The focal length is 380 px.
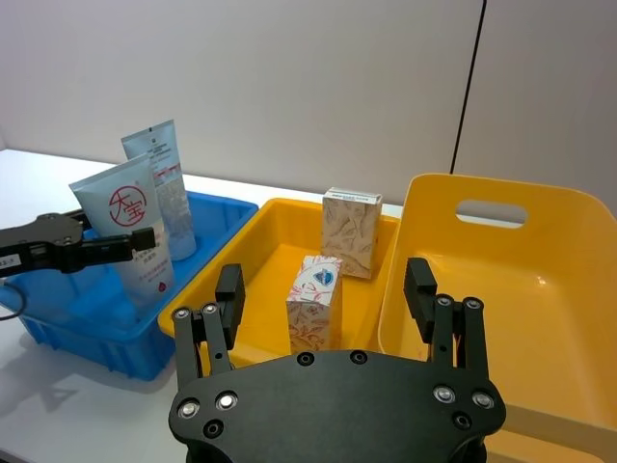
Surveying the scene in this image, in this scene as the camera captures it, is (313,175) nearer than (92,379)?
No

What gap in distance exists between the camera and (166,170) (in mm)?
409

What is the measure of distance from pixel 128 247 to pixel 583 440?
1.054 ft

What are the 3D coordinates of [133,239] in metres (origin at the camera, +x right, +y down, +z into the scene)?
(-0.144, 0.008, 0.308)

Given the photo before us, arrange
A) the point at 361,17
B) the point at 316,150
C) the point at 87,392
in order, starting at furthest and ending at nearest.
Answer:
1. the point at 316,150
2. the point at 361,17
3. the point at 87,392

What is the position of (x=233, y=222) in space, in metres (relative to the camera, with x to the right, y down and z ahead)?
(-0.098, -0.010, 0.488)

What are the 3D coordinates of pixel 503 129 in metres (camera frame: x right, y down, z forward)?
(0.242, -0.125, 0.471)

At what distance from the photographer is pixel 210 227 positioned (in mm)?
506

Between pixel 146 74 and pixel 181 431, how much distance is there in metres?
0.62

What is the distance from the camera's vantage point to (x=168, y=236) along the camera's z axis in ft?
1.43

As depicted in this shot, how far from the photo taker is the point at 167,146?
16.05 inches

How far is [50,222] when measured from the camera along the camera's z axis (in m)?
0.31

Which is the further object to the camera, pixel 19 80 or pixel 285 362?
pixel 19 80

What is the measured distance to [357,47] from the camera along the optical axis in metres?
0.48

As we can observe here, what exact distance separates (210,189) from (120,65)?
0.24 meters

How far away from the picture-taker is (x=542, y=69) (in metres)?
0.42

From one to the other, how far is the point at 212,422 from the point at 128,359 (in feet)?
0.88

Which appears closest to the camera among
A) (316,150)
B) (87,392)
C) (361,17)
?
(87,392)

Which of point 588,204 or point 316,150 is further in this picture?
point 316,150

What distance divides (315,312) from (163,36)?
0.49m

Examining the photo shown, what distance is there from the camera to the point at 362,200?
0.38 meters

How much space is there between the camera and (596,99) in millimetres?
421

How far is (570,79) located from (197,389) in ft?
1.63
